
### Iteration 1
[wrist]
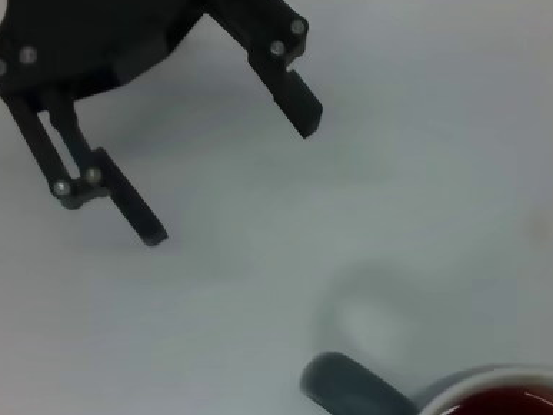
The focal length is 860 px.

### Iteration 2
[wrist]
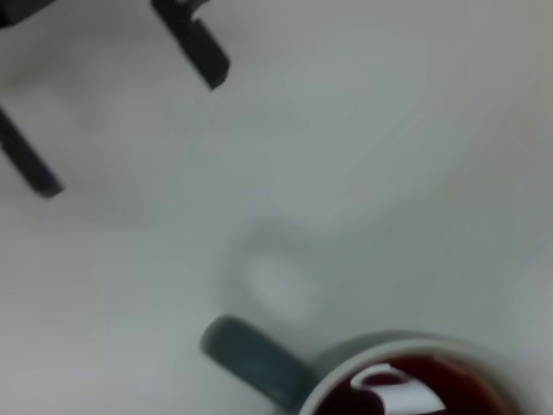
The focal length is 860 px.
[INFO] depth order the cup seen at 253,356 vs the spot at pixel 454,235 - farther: the spot at pixel 454,235
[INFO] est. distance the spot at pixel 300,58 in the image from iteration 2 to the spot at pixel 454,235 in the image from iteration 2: 3.7 inches
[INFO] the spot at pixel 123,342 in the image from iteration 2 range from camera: 12.7 inches
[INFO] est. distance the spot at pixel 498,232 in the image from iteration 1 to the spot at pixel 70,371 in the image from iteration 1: 6.8 inches
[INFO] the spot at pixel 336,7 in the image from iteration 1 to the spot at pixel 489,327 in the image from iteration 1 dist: 5.9 inches
